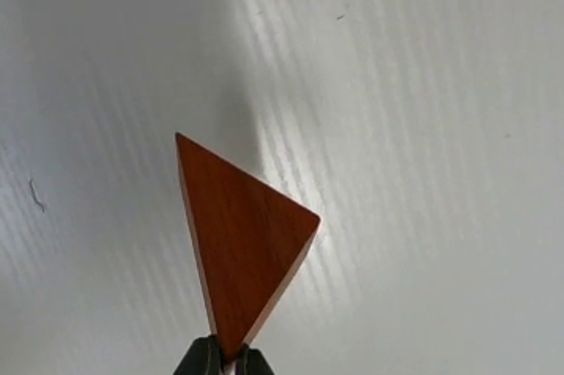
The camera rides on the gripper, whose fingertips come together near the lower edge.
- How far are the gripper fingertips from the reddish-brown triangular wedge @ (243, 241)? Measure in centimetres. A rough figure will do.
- 3 cm
